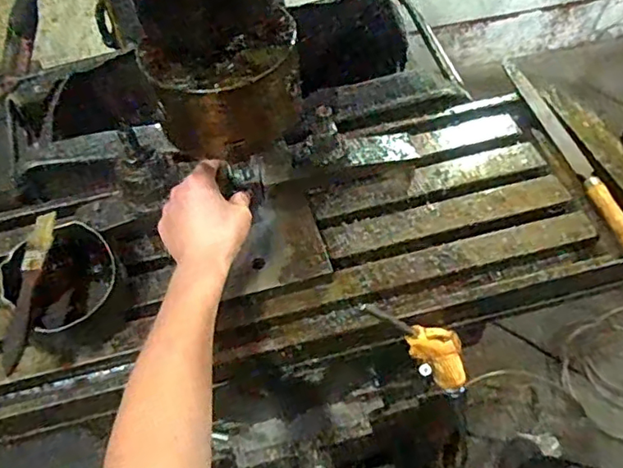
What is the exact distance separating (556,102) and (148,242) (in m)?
0.487

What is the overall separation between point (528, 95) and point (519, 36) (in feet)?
5.060

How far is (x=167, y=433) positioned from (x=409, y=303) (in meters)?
0.277

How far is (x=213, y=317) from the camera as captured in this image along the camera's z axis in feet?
1.380

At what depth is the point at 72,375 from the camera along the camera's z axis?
19.88 inches

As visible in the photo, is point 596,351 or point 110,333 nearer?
point 110,333

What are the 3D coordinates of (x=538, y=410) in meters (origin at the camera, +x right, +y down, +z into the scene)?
(0.452, 0.351, 1.176)

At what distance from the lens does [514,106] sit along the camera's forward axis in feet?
2.194

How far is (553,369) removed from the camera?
4.610ft

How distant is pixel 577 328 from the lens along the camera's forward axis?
143.8cm

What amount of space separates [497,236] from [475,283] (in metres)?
0.049

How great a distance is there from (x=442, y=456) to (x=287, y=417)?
0.615m

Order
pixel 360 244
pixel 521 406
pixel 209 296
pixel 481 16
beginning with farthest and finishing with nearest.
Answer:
pixel 481 16, pixel 521 406, pixel 360 244, pixel 209 296

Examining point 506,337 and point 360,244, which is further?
point 506,337

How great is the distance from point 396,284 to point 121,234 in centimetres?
27.5

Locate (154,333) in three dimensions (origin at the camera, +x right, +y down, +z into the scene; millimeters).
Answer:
(-112, 71, 392)

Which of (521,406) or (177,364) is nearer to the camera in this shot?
(177,364)

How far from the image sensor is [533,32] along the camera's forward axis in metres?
2.028

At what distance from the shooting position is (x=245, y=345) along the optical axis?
1.636 ft

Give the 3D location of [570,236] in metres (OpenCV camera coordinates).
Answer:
(0.244, 0.001, 0.548)

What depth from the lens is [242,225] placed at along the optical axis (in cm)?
48.6

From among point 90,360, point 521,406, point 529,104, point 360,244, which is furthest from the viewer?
point 521,406

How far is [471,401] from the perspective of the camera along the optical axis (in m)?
1.203
